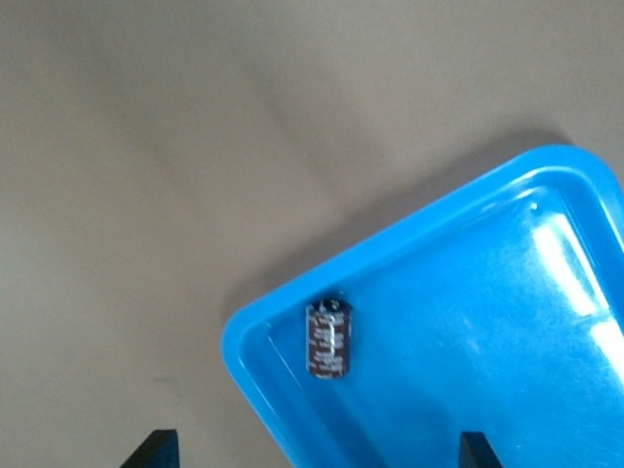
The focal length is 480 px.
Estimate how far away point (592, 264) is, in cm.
29.2
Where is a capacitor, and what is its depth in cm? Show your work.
Position in the image: (327, 334)
Edges: (328, 296), (328, 378)
Apparent size = 378 − 296 = 82 px
Actual size ≈ 5.4 cm
Depth = focal length × actual size ÷ apparent size = 480 × 5.4 ÷ 82 = 31.6 cm
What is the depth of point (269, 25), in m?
0.283
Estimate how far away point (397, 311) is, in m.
0.321
